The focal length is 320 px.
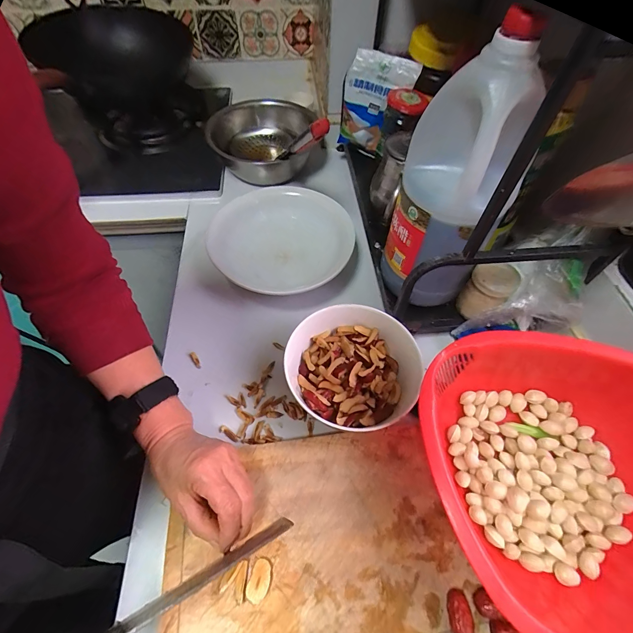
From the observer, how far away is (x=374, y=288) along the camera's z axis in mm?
613

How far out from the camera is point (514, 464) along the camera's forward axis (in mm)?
326

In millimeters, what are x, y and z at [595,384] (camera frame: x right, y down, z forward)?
(277, 68, 328)

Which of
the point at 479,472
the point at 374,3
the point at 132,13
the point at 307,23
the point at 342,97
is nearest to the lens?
the point at 479,472

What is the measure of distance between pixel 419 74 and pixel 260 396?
1.766 ft

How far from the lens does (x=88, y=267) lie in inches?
11.47

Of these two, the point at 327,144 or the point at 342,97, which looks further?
the point at 327,144

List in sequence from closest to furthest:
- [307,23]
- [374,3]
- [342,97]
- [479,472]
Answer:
1. [479,472]
2. [374,3]
3. [342,97]
4. [307,23]

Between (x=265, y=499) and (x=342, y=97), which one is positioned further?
(x=342, y=97)

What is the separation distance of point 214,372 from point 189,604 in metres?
0.24

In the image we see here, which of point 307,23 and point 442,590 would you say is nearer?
point 442,590

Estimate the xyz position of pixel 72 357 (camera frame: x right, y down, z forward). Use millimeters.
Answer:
(-235, 40, 306)

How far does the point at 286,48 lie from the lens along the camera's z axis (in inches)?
32.66

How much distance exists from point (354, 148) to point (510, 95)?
0.39 meters

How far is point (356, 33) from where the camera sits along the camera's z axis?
1.602ft

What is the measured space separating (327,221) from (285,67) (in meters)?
0.66

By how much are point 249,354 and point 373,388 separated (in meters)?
0.18

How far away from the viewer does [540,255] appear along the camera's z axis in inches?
13.40

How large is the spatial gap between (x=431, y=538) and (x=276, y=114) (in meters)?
0.75

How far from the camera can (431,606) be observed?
28.4cm

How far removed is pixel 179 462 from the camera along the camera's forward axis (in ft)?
0.94

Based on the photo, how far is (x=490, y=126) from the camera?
0.30m

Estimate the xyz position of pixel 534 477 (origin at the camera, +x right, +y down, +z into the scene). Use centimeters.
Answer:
(21.1, 15.7, 31.7)
